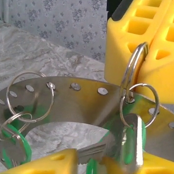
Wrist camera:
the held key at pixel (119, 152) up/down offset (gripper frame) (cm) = up 2.1
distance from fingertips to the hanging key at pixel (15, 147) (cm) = 6.1
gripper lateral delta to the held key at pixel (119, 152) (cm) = right 0.7
